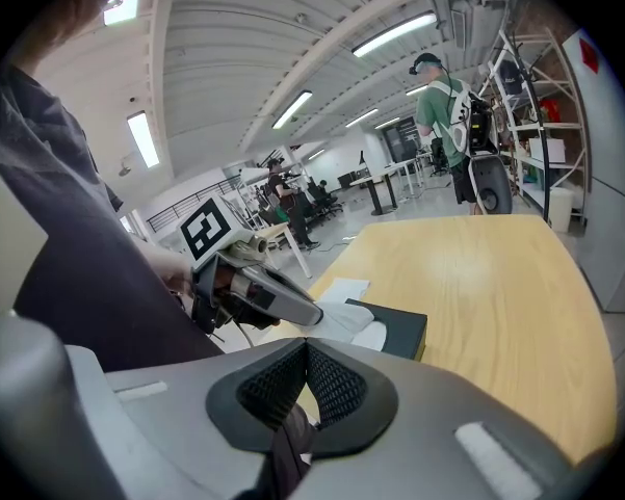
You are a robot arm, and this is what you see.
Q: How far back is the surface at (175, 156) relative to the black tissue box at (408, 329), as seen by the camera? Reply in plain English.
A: My estimate is 2.11 m.
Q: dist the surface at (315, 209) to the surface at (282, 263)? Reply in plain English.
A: Estimated: 2.13 m.
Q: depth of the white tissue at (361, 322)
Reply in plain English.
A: I'd estimate 0.17 m.
